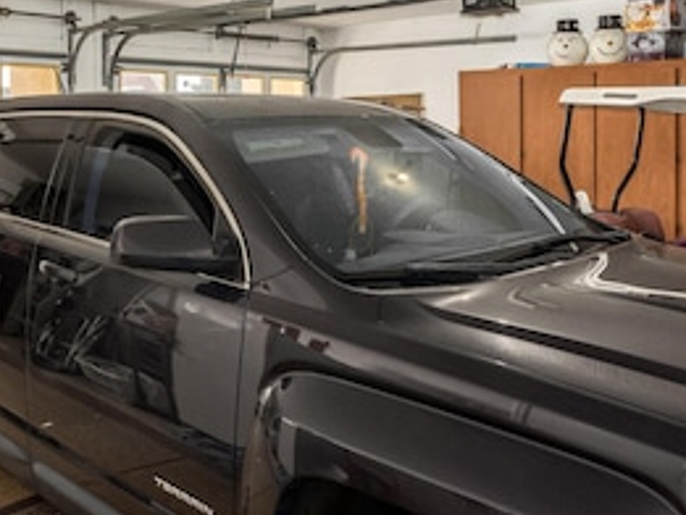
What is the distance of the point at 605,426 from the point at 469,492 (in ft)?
0.83

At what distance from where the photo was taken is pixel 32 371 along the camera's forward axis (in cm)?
244

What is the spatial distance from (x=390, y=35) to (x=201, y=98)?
655cm

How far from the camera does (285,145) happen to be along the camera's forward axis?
219 cm

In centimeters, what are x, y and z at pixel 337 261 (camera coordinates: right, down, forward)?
(-2, 0, 184)

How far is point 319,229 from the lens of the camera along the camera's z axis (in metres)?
1.92

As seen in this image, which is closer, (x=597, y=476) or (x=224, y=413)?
(x=597, y=476)

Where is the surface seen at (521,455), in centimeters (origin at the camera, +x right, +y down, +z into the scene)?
(29, 32, 135)

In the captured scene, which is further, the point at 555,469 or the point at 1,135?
the point at 1,135

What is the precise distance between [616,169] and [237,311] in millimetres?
5029

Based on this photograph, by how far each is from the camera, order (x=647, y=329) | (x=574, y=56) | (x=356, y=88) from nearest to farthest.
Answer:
(x=647, y=329), (x=574, y=56), (x=356, y=88)

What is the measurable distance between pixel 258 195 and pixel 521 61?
19.8ft

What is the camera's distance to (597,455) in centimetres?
130

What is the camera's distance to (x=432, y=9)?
7.35 metres

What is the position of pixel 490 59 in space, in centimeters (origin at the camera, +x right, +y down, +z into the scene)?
(150, -207, 776)

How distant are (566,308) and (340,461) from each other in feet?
1.83

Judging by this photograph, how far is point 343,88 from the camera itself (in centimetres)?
913

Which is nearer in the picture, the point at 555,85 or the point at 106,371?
the point at 106,371

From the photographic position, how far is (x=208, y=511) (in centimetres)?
192

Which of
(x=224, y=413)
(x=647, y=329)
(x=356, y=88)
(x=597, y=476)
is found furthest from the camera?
(x=356, y=88)

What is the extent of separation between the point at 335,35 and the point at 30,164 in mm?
6888

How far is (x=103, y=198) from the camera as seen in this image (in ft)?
7.87

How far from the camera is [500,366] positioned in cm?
144
